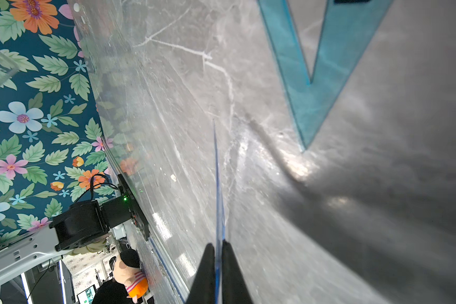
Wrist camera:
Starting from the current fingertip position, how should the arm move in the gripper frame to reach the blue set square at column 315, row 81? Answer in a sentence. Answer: Go 4.0 centimeters to the right, 8.0 centimeters up and 1.3 centimeters forward.
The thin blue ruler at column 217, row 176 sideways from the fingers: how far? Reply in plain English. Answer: 0.3 centimeters to the right to line up with the thin blue ruler at column 217, row 176.
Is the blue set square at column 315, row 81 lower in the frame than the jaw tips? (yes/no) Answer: No.
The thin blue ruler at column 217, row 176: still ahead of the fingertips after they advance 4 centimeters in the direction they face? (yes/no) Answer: yes
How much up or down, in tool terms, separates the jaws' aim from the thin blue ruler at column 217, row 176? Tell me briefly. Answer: Roughly 0.9 centimeters up.
